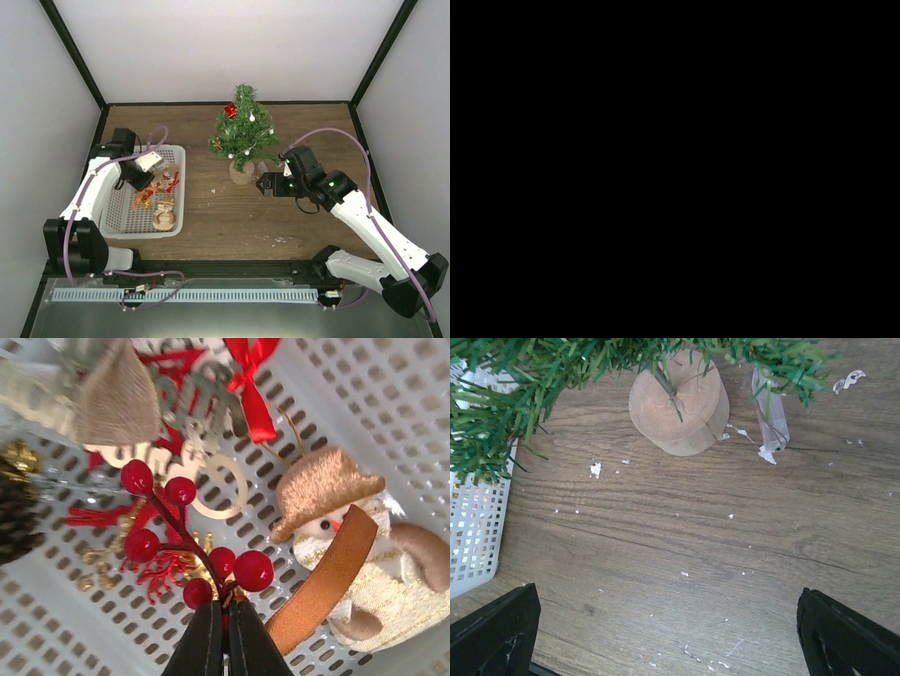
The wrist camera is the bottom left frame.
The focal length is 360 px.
the burlap ornament at (x=114, y=388) depth (from camera): 170 millimetres
farthest of the white basket at (x=441, y=379) and the point at (x=405, y=441): The point at (x=405, y=441)
the snowman at (x=404, y=602) depth value: 205 millimetres
depth of the red bow at (x=243, y=351): 182 millimetres
measured depth of the point at (x=86, y=422): 169 millimetres
the point at (x=192, y=651) z-depth: 67 millimetres
lens-to-point at (x=260, y=642) distance: 70 millimetres
the snowman at (x=404, y=602) / the red bow at (x=243, y=351) distance: 164 millimetres
